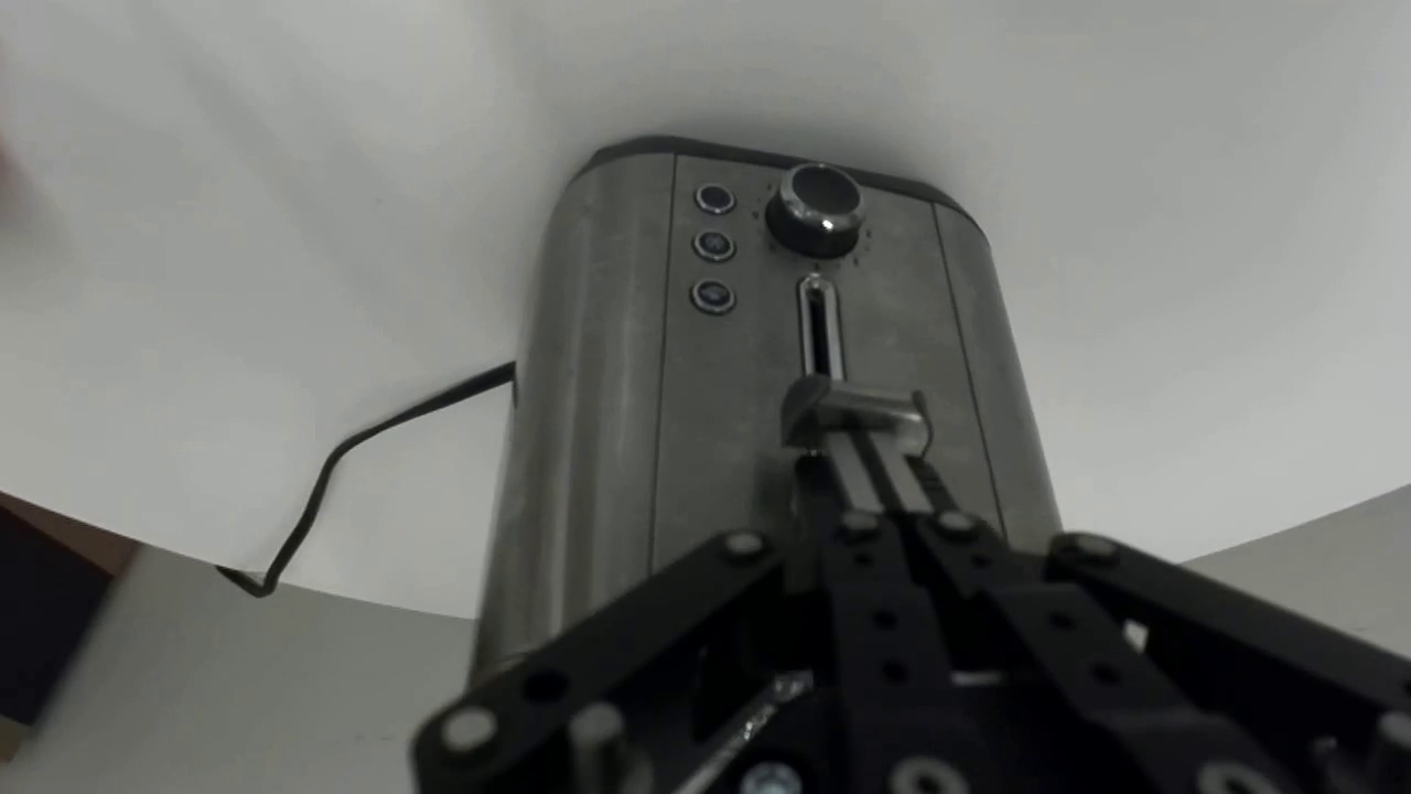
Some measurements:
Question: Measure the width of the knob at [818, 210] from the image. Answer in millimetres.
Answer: 26 millimetres wide.

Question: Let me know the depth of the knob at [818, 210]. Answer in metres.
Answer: Looks like 0.221 metres.

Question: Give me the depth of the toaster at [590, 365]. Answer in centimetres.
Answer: The depth is 19.8 centimetres.

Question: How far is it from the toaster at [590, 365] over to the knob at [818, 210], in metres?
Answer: About 0.077 metres apart.

